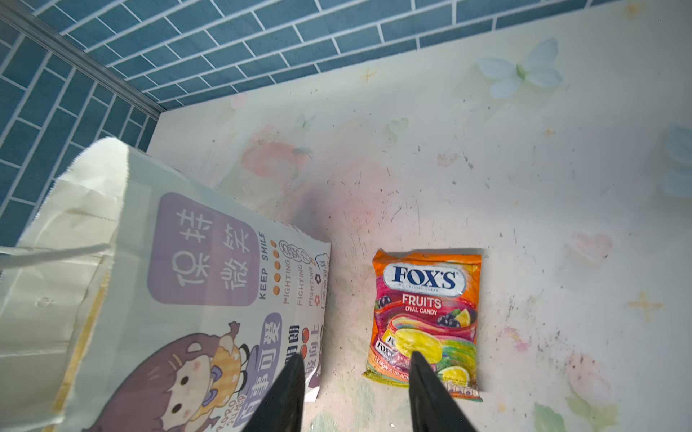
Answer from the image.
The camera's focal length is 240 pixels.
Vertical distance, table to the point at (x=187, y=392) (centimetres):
21.6
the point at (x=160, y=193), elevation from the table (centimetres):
25.6
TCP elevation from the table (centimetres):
25.0
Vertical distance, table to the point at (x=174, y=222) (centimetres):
24.6
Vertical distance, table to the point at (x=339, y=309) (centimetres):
0.0
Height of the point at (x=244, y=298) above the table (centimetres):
18.3
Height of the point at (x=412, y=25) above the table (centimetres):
2.7
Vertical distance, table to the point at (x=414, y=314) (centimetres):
3.8
